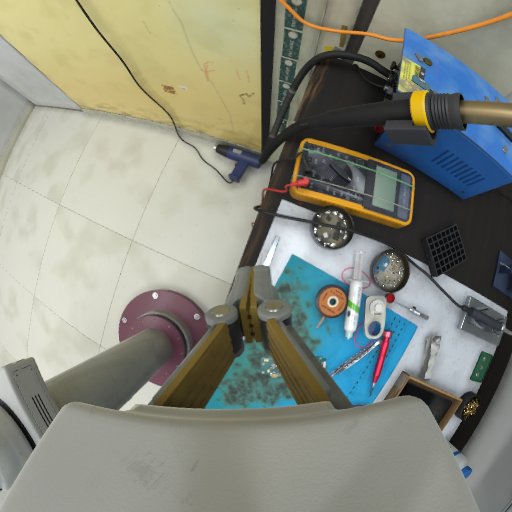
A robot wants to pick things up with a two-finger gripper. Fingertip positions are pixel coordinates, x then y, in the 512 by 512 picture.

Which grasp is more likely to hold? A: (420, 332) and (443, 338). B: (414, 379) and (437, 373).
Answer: A

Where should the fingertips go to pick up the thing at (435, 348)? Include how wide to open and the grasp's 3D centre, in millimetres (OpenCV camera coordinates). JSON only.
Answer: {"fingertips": [[420, 354], [438, 356]], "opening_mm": 44, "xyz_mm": [289, 166, 328]}

